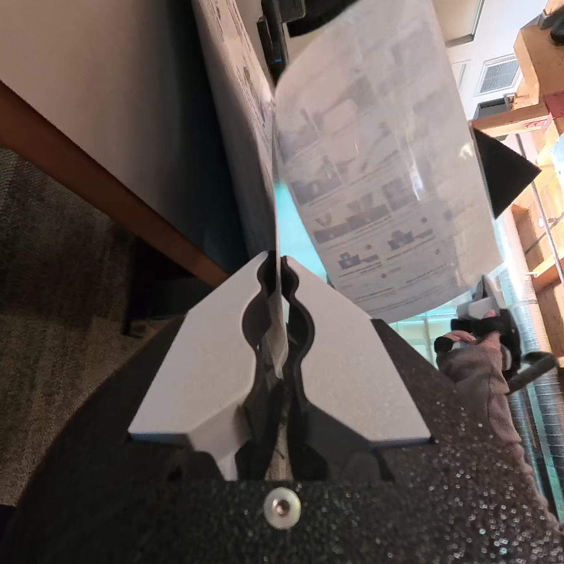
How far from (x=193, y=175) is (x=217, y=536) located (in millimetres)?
242

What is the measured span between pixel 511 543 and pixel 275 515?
37mm

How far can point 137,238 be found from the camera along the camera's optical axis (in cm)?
117.5

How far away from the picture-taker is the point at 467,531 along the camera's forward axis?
4.7 centimetres

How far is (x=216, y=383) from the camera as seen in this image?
74mm

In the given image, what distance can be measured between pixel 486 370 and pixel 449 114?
40.6 cm

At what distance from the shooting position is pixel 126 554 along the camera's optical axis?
0.142 ft

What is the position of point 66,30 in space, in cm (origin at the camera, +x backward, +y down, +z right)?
(-14.4, -11.4, -9.8)

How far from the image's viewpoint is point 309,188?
0.731ft

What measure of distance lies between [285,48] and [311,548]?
732 mm

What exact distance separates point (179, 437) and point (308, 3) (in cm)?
145.0

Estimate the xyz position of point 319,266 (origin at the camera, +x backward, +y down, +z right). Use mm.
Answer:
(-270, -13, 32)

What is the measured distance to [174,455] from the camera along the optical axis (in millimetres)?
60

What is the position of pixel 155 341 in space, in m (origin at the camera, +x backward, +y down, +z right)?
(-0.086, 0.016, -0.035)

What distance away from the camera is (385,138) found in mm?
203

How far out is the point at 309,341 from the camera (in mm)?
89

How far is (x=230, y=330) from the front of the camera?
0.090m
